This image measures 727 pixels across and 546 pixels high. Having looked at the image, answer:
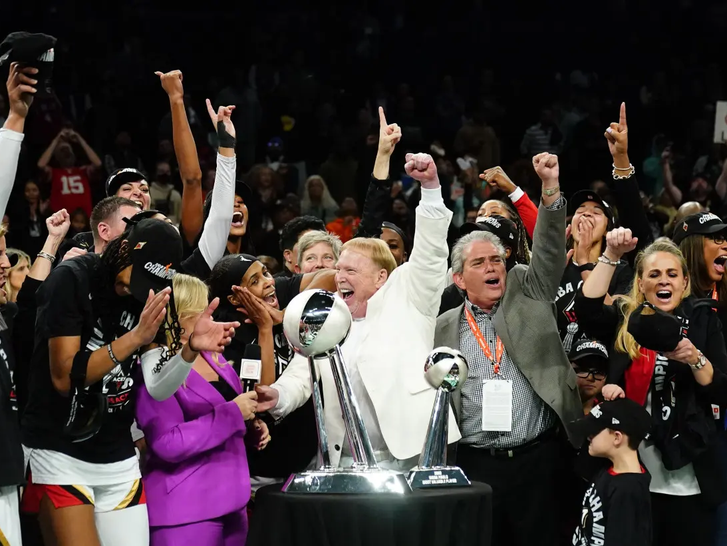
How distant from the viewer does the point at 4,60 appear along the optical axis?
658cm

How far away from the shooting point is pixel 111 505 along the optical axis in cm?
788

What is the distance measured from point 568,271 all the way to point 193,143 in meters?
2.01

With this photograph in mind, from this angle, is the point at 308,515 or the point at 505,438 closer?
the point at 308,515

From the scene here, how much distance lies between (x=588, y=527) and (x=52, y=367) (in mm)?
2845

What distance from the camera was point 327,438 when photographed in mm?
7691

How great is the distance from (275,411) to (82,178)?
10515 millimetres

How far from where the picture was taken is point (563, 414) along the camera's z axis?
926cm

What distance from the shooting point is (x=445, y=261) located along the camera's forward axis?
28.4ft

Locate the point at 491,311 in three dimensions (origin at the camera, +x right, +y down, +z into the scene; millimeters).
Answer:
(562, 168, 9603)

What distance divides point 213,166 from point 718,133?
4873mm

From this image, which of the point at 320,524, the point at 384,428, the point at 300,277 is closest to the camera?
the point at 320,524

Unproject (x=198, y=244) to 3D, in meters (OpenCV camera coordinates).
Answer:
(-0.80, -0.14, 10.58)

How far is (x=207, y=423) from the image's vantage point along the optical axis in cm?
825

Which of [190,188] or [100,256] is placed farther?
[190,188]

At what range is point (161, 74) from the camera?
10.3m

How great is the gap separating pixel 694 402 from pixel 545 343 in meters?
0.91

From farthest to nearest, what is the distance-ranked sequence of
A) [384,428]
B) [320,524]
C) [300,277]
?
[300,277], [384,428], [320,524]

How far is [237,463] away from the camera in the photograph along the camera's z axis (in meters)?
8.49

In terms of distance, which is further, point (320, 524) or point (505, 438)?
point (505, 438)

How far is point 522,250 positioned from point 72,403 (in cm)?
394

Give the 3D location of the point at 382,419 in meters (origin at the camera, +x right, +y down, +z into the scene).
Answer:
(0.07, 0.55, 8.20)

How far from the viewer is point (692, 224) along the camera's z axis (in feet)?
35.5
